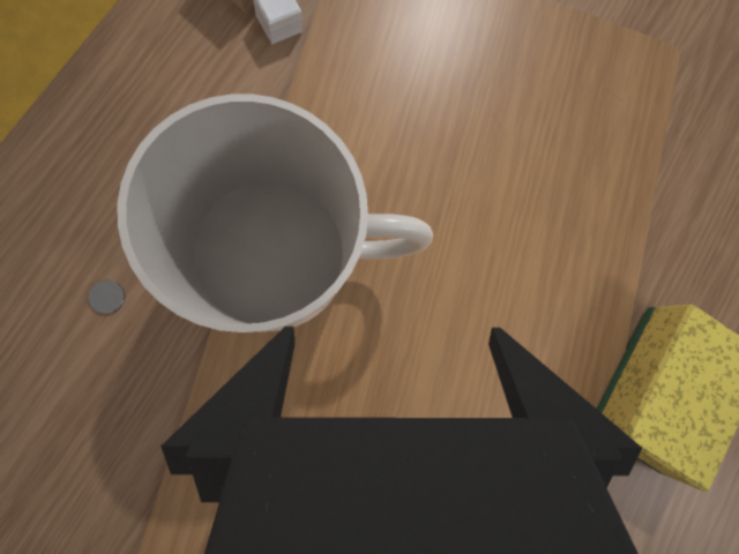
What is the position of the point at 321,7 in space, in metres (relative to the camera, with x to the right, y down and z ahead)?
(-0.031, -0.173, 0.292)

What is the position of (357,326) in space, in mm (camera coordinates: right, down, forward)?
(-7, 29, 272)

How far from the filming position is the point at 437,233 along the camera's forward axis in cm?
28.5

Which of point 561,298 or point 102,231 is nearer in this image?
point 102,231

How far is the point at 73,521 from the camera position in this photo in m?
0.24

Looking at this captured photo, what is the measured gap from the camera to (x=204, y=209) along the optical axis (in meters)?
0.26

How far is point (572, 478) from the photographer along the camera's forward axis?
88 mm

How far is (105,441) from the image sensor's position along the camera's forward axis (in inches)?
9.81

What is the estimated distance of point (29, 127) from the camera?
26.3 centimetres

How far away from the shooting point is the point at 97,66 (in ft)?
0.89

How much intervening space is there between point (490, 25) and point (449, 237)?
0.489 ft

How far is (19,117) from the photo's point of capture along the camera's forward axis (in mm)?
1166

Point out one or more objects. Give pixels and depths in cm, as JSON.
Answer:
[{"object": "coin", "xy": [106, 297], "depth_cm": 25.6}, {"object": "cube", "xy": [278, 19], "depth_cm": 26.8}, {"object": "mug", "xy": [251, 215], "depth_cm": 26.7}, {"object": "sponge", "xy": [678, 392], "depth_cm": 25.5}]

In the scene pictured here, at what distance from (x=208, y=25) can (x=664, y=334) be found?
0.33m

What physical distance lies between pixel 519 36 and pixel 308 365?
0.847 feet

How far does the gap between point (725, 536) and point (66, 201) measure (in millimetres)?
452

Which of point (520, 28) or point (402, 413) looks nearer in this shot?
point (402, 413)

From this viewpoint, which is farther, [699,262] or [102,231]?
[699,262]
